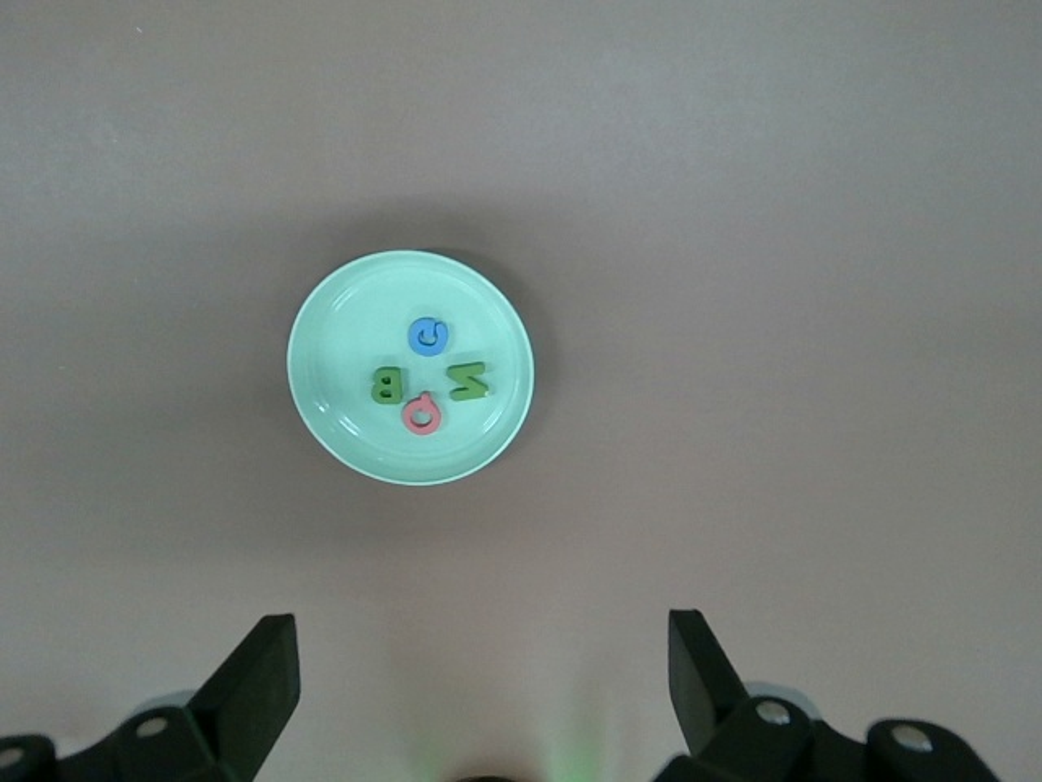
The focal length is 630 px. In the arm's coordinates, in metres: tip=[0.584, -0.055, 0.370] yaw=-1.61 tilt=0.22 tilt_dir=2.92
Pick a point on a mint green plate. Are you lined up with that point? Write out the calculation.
Mint green plate: at (355, 362)
Spot straight below the gripper: (523, 325)
Error right in the picture ~ -0.142 m
Error up in the picture ~ -0.035 m
Picture right, in the arm's axes = (cos(yaw), sin(yaw)) = (cos(-1.61), sin(-1.61)) = (-0.039, -0.999)
Picture up, in the arm's axes = (-sin(yaw), cos(yaw)) = (0.999, -0.039)
Move = error right * picture right + error up * picture up = -0.142 * (-0.039, -0.999) + (-0.035) * (0.999, -0.039) = (-0.029, 0.143) m
Target = tip + move = (0.584, -0.055) + (-0.029, 0.143) = (0.555, 0.088) m
Length of the move = sqrt((-0.029)**2 + 0.143**2) = 0.146 m
Lined up (within 0.02 m)? 0.146 >= 0.02, so no
